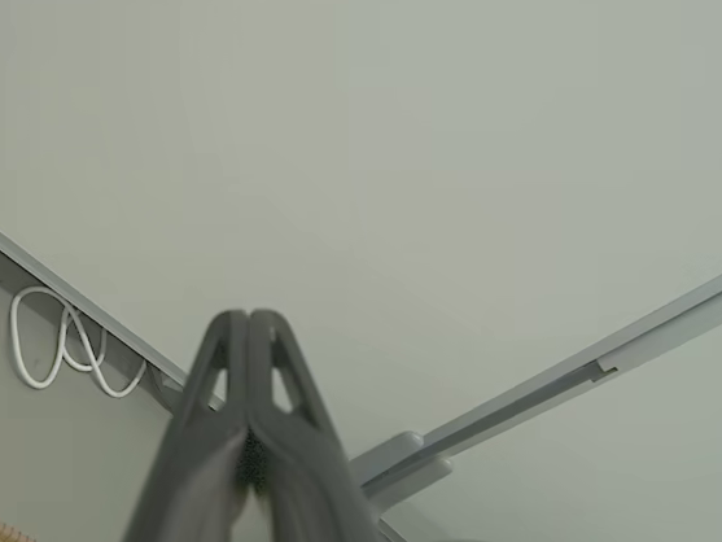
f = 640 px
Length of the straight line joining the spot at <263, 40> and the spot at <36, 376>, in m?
0.459 metres
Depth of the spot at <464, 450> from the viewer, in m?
0.963 metres
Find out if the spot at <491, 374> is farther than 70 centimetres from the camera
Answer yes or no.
yes
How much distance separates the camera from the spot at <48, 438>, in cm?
66.4 centimetres
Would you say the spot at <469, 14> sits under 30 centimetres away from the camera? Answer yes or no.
no
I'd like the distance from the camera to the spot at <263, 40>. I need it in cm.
59.5 centimetres
